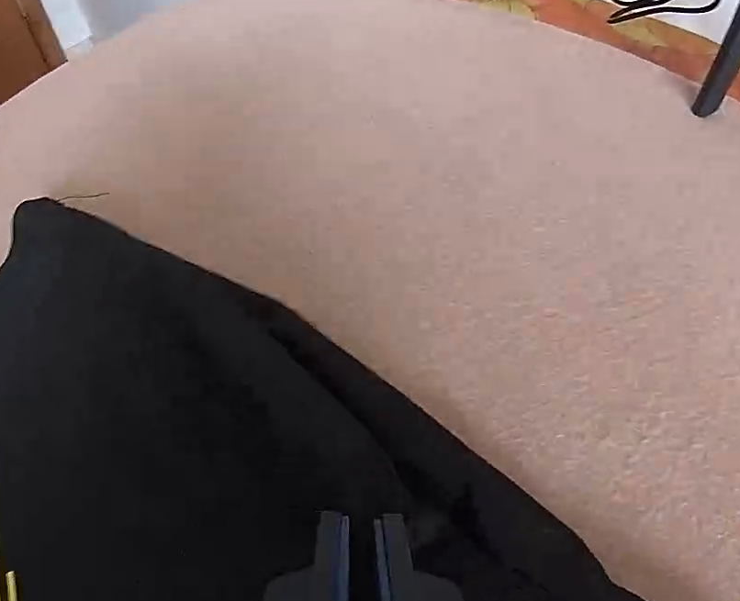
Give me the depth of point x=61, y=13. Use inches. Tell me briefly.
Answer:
Point x=61, y=13 appears at a camera distance of 56.6 inches.
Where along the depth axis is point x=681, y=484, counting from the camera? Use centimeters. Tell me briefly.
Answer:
Point x=681, y=484 is at a depth of 14.0 centimeters.
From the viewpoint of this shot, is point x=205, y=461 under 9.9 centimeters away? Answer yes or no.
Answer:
No
